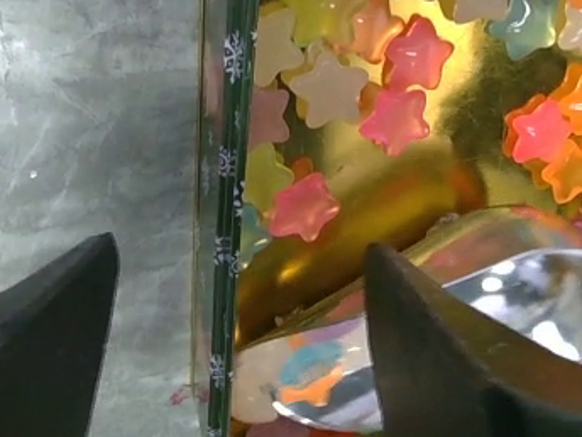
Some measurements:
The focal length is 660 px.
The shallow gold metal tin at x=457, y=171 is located nine centimetres from the end effector's fingertips.
